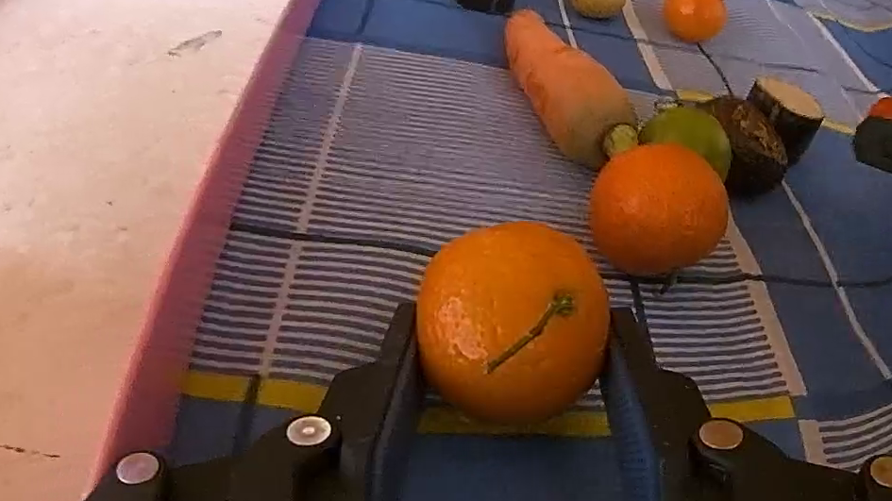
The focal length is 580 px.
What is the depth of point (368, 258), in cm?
14.4
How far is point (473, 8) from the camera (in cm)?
26.9
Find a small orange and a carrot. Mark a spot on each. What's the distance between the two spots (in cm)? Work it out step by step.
Small orange: pixel (513, 309), depth ≈ 9.9 cm
Carrot: pixel (581, 105), depth ≈ 18.5 cm
Offset across the image ≈ 5.0 cm
Depth offset = 18.5 - 9.9 = 8.6 cm
Straight-line distance = √(offset across the image² + depth offset²) = √(5.0² + 8.6²) = 9.9 cm
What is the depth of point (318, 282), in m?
0.135
